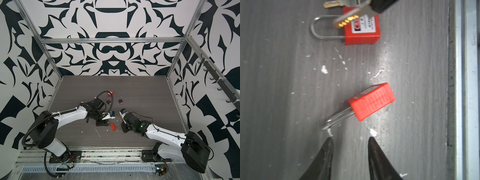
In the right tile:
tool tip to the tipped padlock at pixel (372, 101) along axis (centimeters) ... 2.6
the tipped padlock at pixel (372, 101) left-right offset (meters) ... 0.024 to the right
